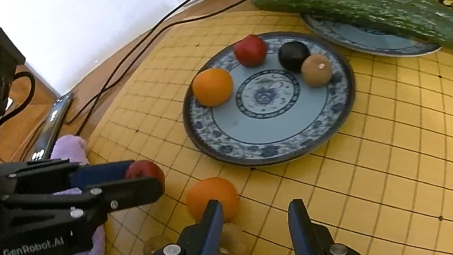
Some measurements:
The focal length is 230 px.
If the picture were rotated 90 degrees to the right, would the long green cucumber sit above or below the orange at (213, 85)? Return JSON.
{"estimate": "below"}
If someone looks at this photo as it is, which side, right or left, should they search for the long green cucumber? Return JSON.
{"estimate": "right"}
